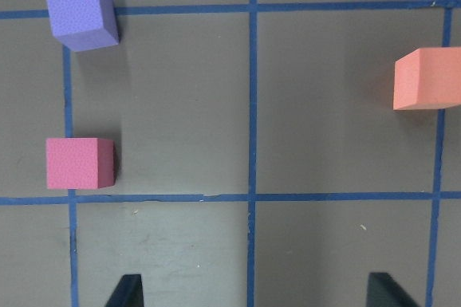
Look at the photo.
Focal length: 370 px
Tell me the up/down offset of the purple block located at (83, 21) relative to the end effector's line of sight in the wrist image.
up: 6.6 inches

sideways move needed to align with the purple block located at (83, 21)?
left: 7.0 inches

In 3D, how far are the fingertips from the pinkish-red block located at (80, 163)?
about 13.4 inches

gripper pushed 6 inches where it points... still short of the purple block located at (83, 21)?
yes

